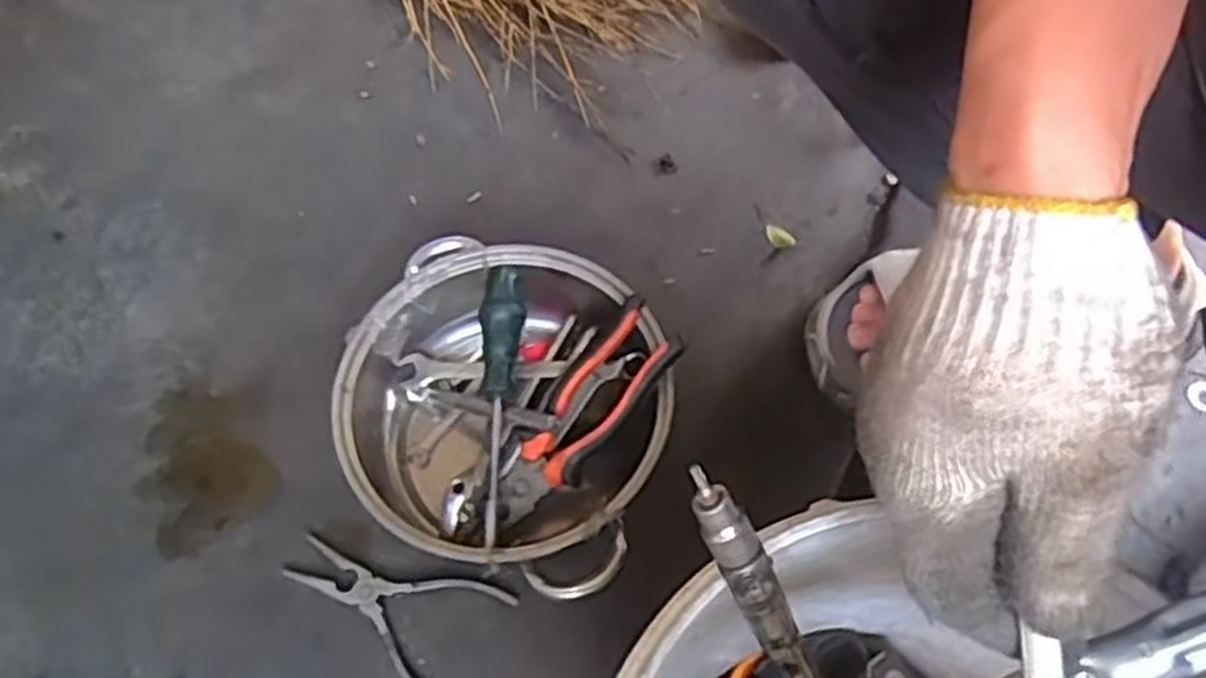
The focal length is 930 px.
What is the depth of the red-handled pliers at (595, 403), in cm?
60.6
